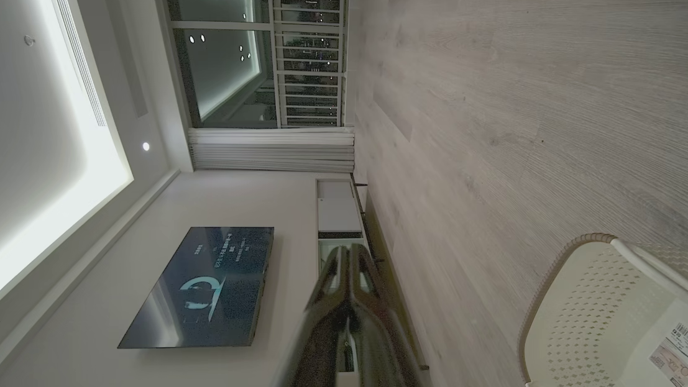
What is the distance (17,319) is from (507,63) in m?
3.089

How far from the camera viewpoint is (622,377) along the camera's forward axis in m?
0.459

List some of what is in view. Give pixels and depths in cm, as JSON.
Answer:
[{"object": "low cabinet", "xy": [338, 214], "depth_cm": 245.7}, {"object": "wall screen", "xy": [204, 286], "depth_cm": 218.2}, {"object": "basket", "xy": [621, 328], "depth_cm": 46.2}]

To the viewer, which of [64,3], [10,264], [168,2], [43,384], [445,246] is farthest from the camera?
[168,2]

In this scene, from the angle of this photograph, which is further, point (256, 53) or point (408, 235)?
point (256, 53)

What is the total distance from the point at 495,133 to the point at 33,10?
3.952m

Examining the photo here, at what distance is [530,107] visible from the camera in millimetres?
726

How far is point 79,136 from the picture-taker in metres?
3.023

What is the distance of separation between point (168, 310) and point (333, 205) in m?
1.370

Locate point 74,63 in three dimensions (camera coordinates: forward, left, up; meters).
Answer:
(3.025, 2.638, 1.282)

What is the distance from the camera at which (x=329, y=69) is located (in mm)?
4242

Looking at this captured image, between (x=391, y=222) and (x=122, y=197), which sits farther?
(x=122, y=197)

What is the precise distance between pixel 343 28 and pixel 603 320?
427.1 cm

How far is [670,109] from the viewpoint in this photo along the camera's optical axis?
42.1 centimetres

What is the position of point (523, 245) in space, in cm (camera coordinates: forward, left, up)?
(74.9, -44.0, -12.9)

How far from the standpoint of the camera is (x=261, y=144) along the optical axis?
417.8 centimetres

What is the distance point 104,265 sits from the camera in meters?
2.493

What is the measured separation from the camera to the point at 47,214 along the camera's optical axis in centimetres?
256.2
